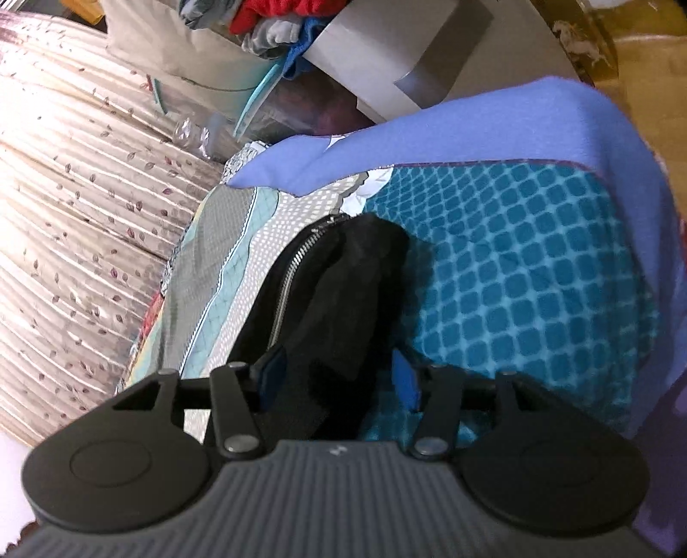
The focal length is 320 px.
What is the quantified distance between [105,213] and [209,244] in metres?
0.90

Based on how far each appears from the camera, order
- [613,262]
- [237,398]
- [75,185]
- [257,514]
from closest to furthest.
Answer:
[257,514] < [237,398] < [613,262] < [75,185]

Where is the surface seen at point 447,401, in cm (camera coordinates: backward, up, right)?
(-7.2, -3.1, 2.6)

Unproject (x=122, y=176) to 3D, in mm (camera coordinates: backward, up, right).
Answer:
(-1026, 414, -892)

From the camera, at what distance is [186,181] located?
1.16 meters

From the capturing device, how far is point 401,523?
3.8 centimetres

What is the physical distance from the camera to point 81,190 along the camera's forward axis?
3.132ft

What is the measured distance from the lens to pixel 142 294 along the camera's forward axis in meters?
1.19

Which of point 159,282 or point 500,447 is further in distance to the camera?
point 159,282

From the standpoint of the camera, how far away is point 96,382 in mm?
1129

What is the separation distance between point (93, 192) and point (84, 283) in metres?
0.39

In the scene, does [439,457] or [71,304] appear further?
[71,304]

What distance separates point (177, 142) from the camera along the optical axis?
108.0 cm

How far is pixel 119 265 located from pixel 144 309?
0.23m

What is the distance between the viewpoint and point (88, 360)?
3.622 feet

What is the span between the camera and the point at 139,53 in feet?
1.17

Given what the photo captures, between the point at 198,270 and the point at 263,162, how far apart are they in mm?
239

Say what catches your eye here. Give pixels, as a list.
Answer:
- pleated curtain (64, 193)
- white box (386, 51)
- violet sheet (472, 128)
- silver zipper (287, 274)
